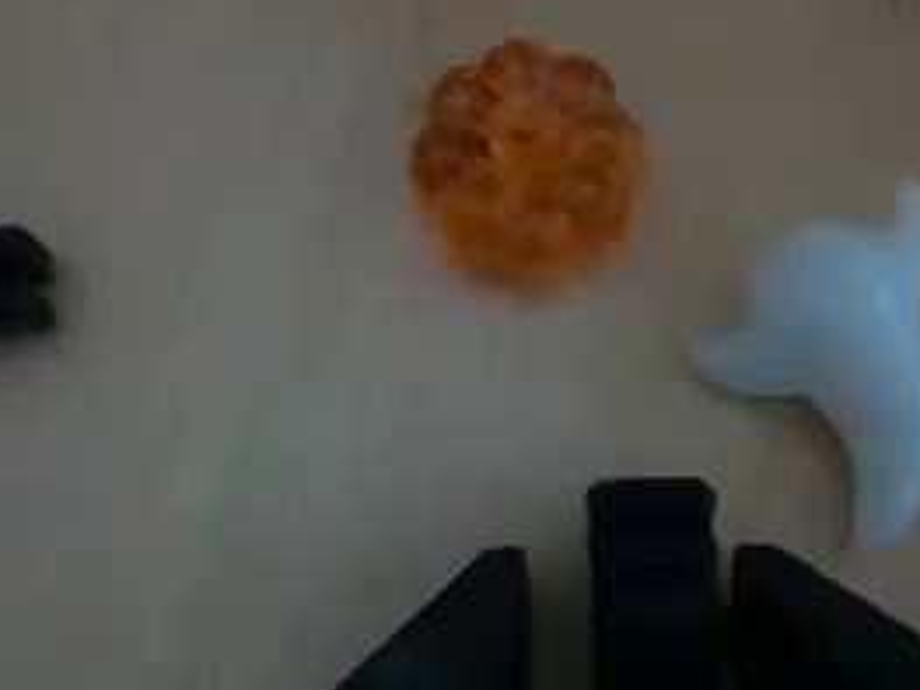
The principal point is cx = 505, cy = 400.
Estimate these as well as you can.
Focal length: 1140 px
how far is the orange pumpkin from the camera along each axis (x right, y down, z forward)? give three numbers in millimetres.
2, -24, 113
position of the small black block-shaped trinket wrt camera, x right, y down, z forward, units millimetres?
12, 23, 97
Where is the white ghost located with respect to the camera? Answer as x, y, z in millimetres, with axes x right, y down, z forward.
32, -3, 107
